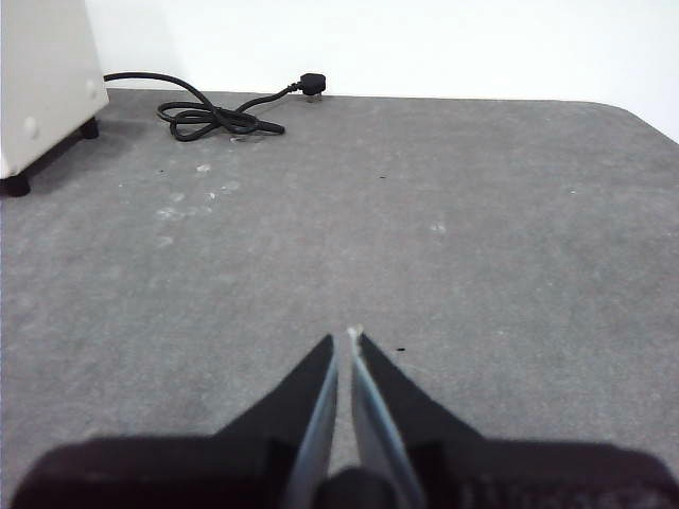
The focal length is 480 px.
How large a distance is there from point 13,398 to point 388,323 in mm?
213

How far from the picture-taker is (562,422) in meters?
0.254

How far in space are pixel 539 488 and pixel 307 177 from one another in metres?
0.452

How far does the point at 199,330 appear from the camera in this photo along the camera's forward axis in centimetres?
29.9

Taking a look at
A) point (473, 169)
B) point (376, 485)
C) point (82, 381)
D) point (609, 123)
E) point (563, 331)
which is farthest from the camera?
point (609, 123)

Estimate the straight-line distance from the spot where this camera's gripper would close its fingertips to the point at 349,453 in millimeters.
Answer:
123

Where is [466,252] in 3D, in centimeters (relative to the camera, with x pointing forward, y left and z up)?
(38.3, -9.5, 0.0)

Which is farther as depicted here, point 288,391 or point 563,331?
point 563,331

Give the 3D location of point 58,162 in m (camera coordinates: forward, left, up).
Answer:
(0.487, 0.293, 0.092)

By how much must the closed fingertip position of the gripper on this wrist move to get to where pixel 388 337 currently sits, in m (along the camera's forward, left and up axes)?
(0.167, -0.026, -0.028)

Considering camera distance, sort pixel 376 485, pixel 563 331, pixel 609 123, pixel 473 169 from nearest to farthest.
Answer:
pixel 376 485 < pixel 563 331 < pixel 473 169 < pixel 609 123

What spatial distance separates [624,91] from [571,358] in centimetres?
59.8

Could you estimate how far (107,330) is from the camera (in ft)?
0.970

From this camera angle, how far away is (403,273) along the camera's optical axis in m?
0.357

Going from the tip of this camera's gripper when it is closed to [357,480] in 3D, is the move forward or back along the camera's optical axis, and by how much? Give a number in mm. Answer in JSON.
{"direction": "back", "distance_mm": 48}

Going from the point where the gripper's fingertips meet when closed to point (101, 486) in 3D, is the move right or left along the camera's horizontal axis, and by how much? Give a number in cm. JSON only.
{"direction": "left", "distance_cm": 2.6}

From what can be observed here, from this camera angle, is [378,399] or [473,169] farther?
[473,169]

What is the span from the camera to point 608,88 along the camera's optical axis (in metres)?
0.720

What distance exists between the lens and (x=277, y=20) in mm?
670

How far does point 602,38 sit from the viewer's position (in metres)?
0.680

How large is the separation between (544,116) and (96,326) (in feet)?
2.046

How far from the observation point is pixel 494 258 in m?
0.378

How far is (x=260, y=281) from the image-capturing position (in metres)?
0.342

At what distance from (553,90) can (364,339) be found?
2.360ft

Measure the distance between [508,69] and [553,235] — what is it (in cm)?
40.0

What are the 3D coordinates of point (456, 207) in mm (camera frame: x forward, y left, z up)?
(446, -101, 43)

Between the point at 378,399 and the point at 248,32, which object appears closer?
the point at 378,399
